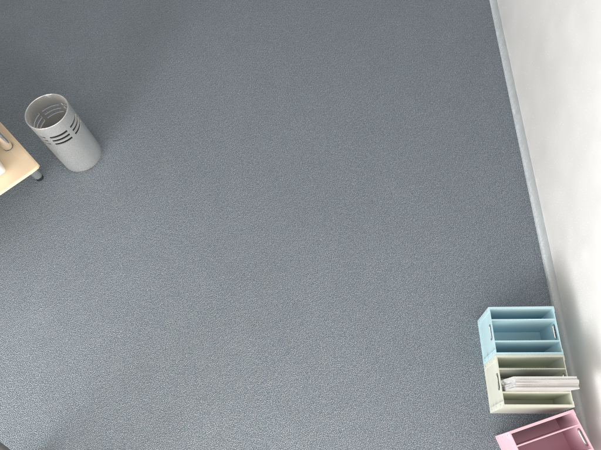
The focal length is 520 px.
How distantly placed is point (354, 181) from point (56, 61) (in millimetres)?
1949

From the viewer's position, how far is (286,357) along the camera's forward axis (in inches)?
86.4

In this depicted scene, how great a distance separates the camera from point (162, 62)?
300cm

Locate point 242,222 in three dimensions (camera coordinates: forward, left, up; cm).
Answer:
(250, 28, 1)

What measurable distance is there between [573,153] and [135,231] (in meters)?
1.95

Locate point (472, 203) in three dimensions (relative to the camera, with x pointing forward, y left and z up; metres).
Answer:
(2.44, -0.80, 0.10)

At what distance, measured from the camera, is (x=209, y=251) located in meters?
2.44

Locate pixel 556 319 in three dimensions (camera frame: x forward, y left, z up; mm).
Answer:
(2158, -1060, -393)

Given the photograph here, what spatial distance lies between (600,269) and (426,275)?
69 cm

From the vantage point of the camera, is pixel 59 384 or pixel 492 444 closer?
pixel 492 444

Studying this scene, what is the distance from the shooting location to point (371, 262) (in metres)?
2.35

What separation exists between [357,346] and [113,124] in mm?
1766

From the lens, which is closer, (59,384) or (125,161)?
(59,384)

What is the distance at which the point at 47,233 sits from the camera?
2.56m

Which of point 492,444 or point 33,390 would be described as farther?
point 33,390

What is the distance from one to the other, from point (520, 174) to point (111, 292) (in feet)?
6.55

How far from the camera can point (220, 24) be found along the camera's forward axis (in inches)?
122

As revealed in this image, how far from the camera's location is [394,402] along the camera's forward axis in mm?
2077

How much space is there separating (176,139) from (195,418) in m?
1.41

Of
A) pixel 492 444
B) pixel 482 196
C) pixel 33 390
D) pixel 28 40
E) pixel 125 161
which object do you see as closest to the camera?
pixel 492 444

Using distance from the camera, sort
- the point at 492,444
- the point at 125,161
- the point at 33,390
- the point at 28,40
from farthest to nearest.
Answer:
the point at 28,40, the point at 125,161, the point at 33,390, the point at 492,444

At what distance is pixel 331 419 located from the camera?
207 centimetres

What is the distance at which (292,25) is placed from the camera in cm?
305
